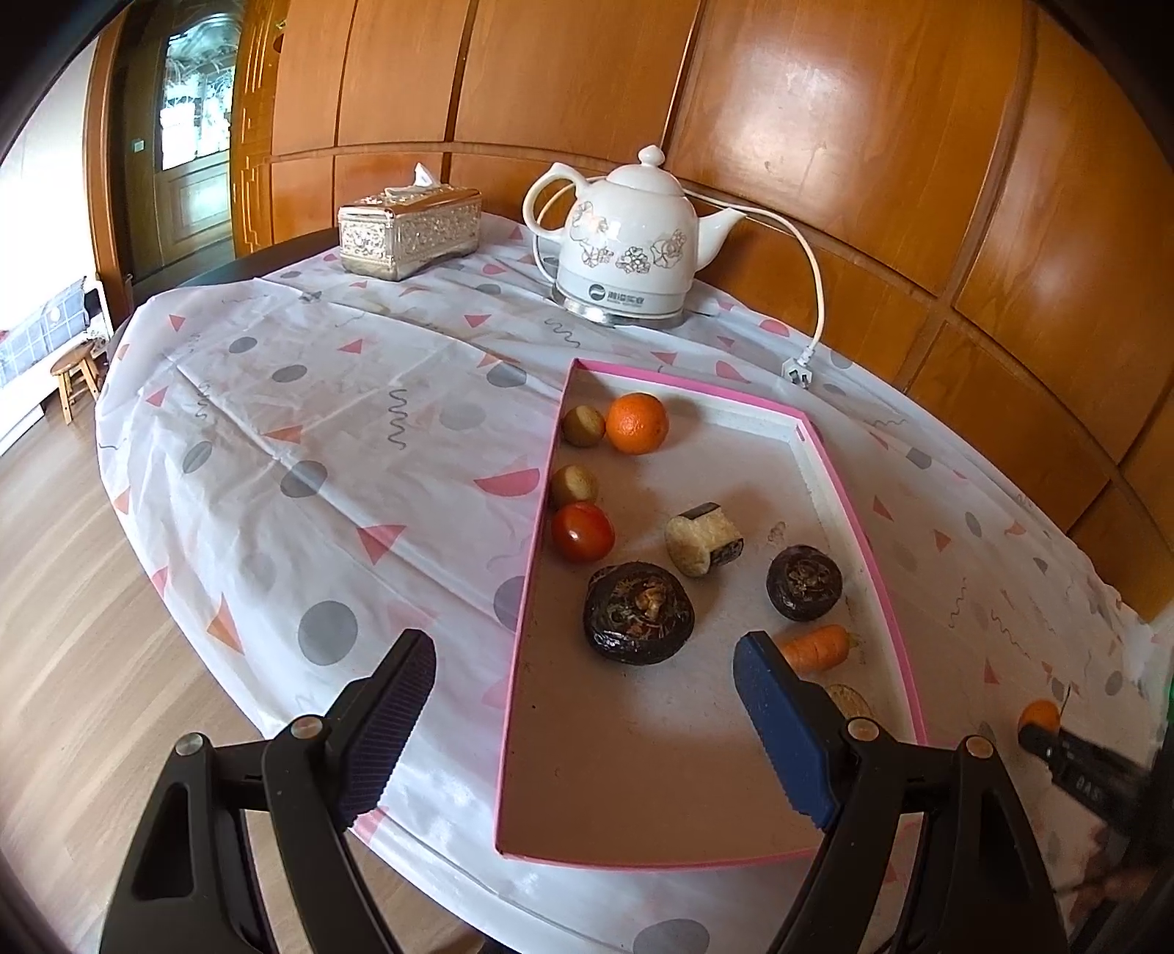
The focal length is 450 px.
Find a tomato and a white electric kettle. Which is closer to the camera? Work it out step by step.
Tomato: at (580, 528), depth ≈ 20.4 cm
White electric kettle: at (633, 243), depth ≈ 36.9 cm
Comparison: 20.4 < 36.9
Closer to the camera: tomato
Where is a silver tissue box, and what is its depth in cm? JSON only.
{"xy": [397, 230], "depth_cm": 41.0}
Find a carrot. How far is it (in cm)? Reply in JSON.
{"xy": [817, 650], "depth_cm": 18.4}
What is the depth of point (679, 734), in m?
0.165
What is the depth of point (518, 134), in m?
0.482
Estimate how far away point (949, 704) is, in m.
0.193
